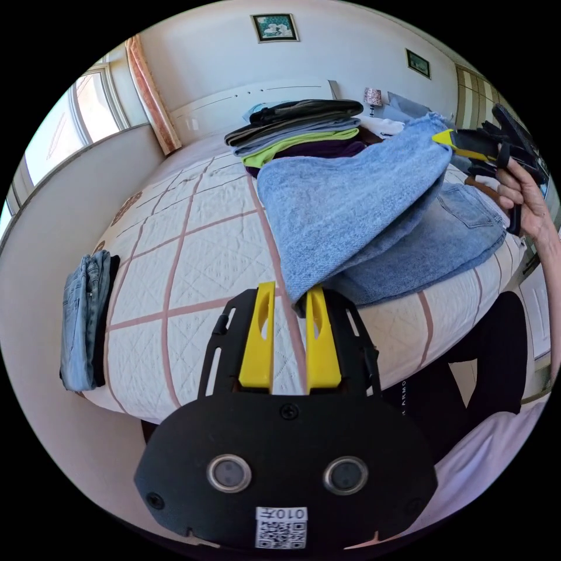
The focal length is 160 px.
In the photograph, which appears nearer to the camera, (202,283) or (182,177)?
(202,283)

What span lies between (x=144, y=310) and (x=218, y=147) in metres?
1.12

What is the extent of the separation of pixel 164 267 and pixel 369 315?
0.37 m

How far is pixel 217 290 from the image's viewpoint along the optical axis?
22.8 cm

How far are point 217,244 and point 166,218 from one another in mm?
272

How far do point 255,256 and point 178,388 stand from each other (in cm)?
23.0

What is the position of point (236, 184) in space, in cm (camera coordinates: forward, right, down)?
(40.1, -13.5, -29.0)

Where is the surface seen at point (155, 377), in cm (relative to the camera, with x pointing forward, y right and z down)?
(17.8, -19.6, 13.8)

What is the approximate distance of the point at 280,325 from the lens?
194 mm

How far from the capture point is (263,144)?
1.101 feet

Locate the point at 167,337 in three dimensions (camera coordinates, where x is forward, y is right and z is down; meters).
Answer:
(0.202, -0.175, 0.076)

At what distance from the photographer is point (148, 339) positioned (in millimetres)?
202

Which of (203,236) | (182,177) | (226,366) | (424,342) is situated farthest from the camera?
(182,177)

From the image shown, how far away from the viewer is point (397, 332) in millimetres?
179

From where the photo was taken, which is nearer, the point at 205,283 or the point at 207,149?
the point at 205,283

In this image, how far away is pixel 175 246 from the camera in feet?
1.00

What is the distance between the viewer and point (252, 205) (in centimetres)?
32.9

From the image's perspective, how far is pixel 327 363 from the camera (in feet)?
0.22

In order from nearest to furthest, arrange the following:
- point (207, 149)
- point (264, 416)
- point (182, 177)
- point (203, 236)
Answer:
1. point (264, 416)
2. point (203, 236)
3. point (182, 177)
4. point (207, 149)

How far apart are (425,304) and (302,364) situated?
19.4 centimetres

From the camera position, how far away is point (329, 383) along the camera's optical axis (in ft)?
0.20

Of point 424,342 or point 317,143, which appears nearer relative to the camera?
point 424,342

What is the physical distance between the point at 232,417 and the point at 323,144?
57.2 cm
